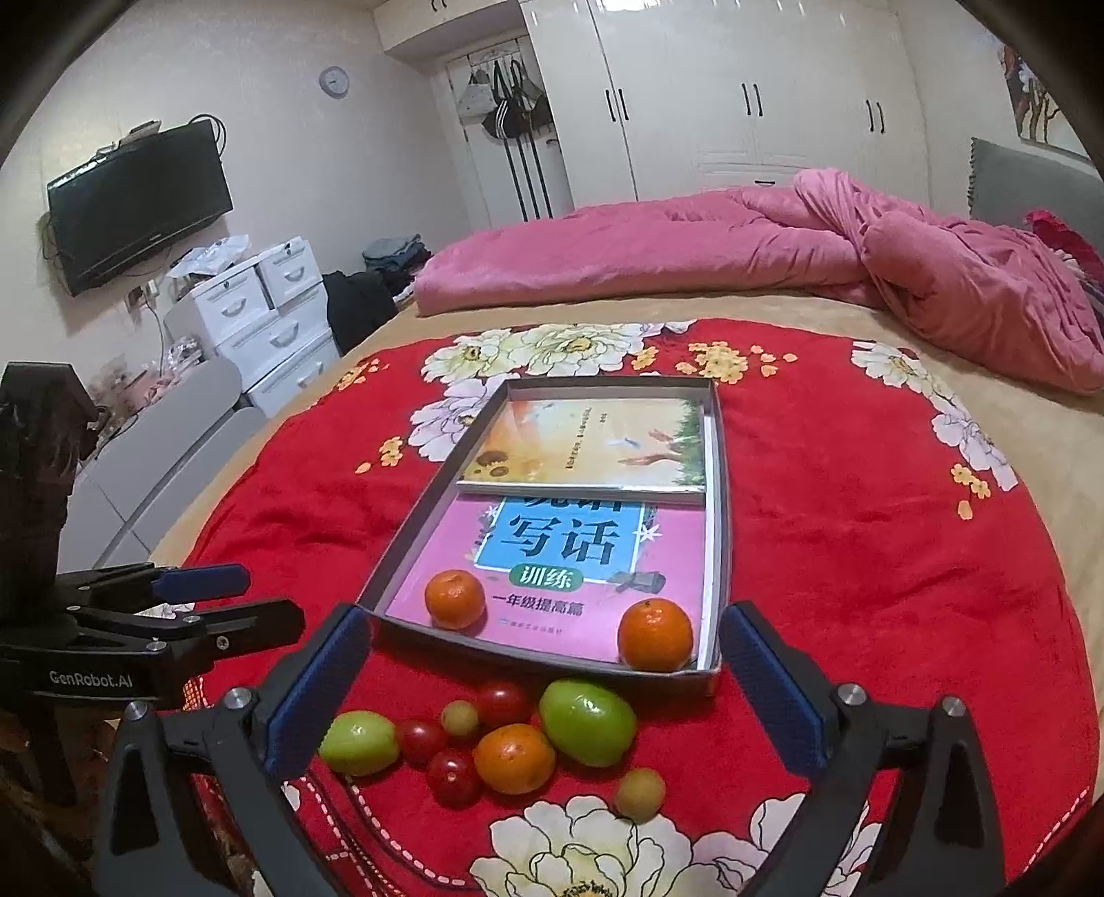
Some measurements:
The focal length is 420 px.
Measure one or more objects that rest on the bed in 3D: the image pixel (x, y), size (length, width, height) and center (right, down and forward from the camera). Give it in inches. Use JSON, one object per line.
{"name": "red cherry tomato", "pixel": [453, 780], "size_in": [1.2, 1.1, 0.7], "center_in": [-2.0, 6.8, 6.6]}
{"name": "green jujube fruit", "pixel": [586, 722], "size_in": [1.9, 1.4, 1.0], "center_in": [0.7, 5.5, 7.1]}

